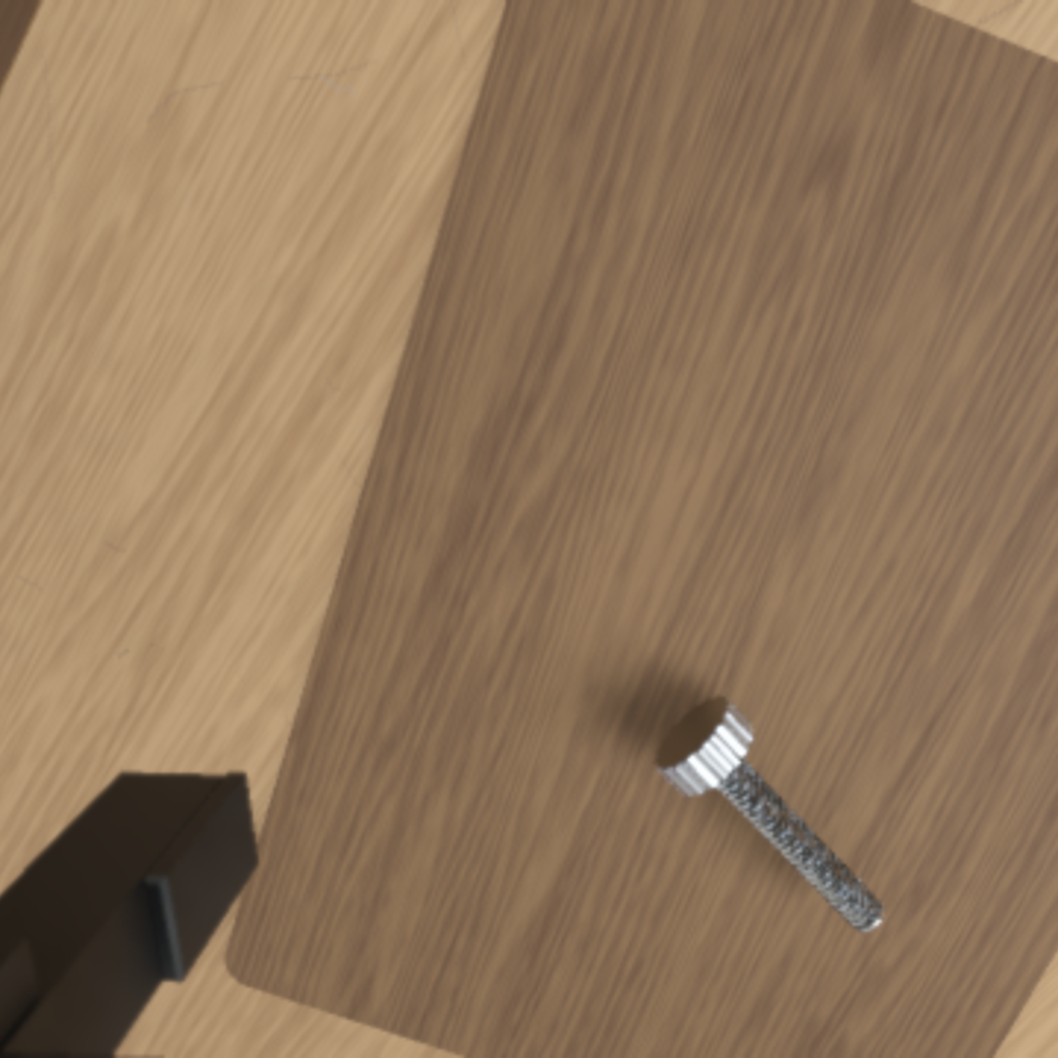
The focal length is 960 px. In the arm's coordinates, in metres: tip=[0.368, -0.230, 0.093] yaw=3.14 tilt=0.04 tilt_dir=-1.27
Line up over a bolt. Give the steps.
Bolt: at (715, 759)
Going straight down, the gripper lands at: (672, 554)
Offset right in the picture ≈ 0.011 m
Offset up in the picture ≈ -0.042 m
Picture right, in the arm's axes = (cos(yaw), sin(yaw)) = (cos(3.14), sin(3.14)) = (-1.000, 0.002)
Picture up, in the arm's axes = (-sin(yaw), cos(yaw)) = (-0.002, -1.000)
Move = offset right × picture right + offset up × picture up = 0.011 × (-1.000, 0.002) + (-0.042) × (-0.002, -1.000) = (-0.011, 0.042) m
New position = tip + move = (0.368, -0.230) + (-0.011, 0.042) = (0.357, -0.188) m
Length of the move = √((-0.011)² + 0.042²) = 0.043 m
Lined up to begin with (within 0.02 m)? 0.043 ≥ 0.02, so no
